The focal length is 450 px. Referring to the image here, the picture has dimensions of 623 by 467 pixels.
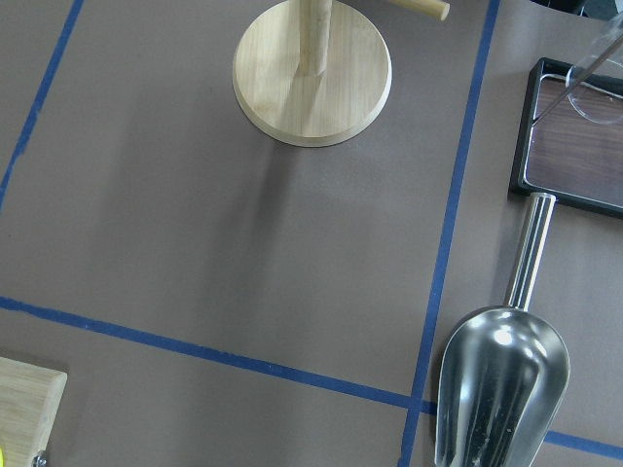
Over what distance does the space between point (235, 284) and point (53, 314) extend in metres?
0.157

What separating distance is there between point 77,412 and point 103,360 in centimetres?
4.5

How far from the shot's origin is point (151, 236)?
1.308ft

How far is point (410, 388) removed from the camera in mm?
377

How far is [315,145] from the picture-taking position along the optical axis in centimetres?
41.3

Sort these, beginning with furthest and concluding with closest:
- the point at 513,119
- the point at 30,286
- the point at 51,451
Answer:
the point at 513,119, the point at 30,286, the point at 51,451

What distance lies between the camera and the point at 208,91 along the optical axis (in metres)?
0.426

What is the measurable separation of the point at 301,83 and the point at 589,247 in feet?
0.982

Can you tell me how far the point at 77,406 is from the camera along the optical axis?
0.371m

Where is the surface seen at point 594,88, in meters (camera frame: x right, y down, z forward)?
(0.261, -0.134, 0.416)

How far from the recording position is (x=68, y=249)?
15.57 inches

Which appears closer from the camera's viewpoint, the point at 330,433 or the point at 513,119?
the point at 330,433

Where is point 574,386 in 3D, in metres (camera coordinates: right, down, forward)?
(0.221, 0.131, 0.379)

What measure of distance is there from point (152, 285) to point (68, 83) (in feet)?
0.695

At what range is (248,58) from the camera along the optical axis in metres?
0.419

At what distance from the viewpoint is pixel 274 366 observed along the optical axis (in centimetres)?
37.9

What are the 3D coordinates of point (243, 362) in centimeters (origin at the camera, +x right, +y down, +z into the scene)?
(-5.8, 11.0, 38.0)

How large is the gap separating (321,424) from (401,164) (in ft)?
0.777

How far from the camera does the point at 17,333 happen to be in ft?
1.252

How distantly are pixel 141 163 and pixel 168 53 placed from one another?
114 millimetres

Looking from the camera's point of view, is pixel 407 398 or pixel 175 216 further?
pixel 175 216

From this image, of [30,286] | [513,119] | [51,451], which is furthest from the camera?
[513,119]

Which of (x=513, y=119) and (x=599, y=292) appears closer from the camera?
(x=599, y=292)
